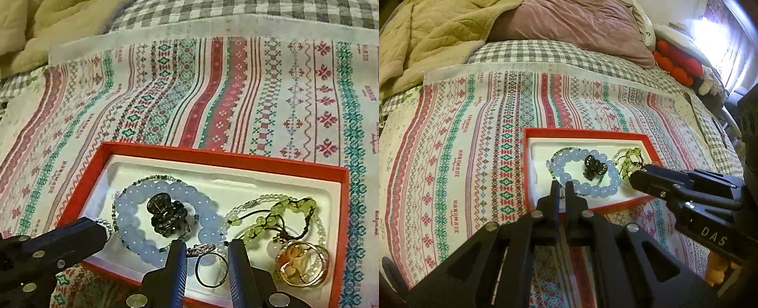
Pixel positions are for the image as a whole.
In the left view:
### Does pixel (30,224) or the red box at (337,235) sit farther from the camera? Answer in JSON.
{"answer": "pixel (30,224)"}

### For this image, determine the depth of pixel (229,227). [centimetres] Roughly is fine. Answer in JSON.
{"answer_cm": 16}

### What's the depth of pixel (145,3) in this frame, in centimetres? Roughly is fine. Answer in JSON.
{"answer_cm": 42}

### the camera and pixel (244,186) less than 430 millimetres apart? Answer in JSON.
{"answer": true}

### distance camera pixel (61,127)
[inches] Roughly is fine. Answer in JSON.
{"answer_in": 13}

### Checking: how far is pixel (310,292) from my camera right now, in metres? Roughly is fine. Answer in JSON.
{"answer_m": 0.12}

